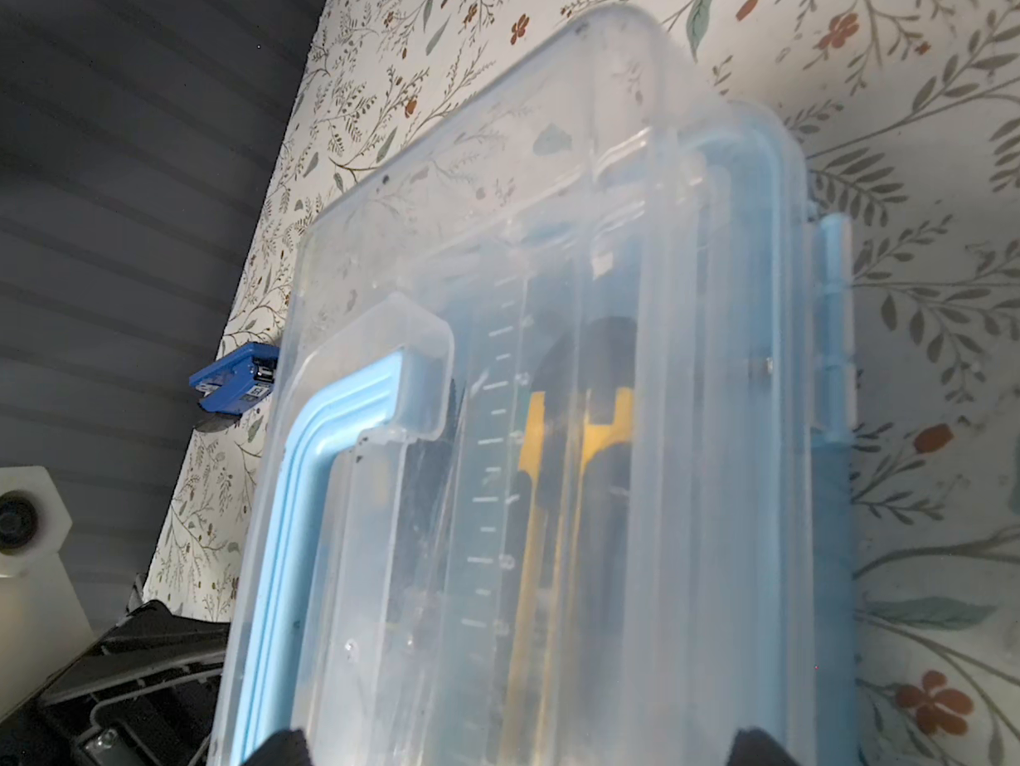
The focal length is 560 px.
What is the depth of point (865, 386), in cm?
17.6
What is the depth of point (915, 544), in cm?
15.9
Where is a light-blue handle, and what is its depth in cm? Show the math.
Position in the image: (351, 406)
Edges: (229, 759), (359, 370)
Apparent size = sqrt((359 - 229)^2 + (759 - 370)^2) = 410 px
Real size ≈ 10.4 cm
Distance from the camera = focal length * real size / apparent size = 560 * 10.4 / 410 = 14.2 cm
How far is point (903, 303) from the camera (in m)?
0.174
